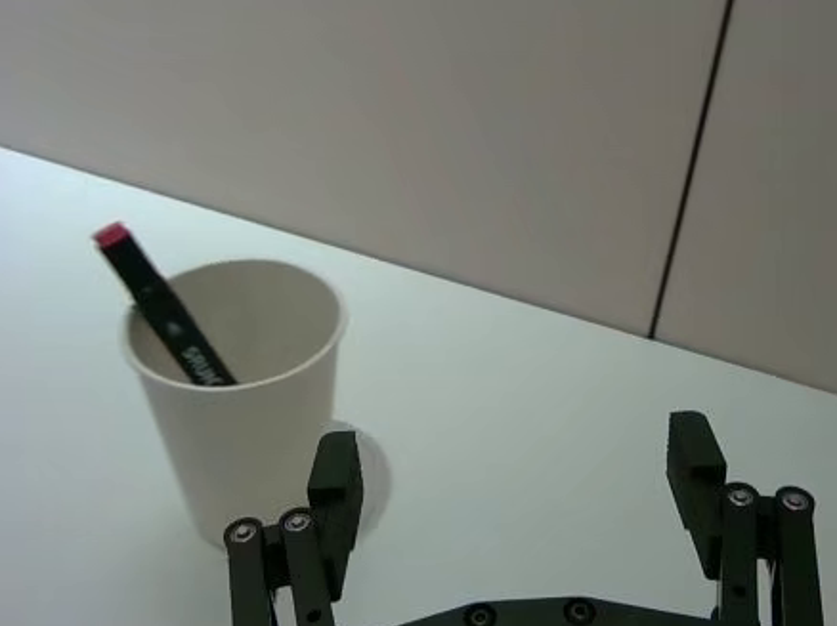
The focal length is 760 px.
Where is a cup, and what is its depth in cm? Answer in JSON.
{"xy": [239, 441], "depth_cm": 29.1}
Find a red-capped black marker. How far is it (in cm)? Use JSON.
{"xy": [159, 304], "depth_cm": 29.7}
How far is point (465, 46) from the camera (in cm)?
45.5
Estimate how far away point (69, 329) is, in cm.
46.8
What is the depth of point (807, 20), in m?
0.38
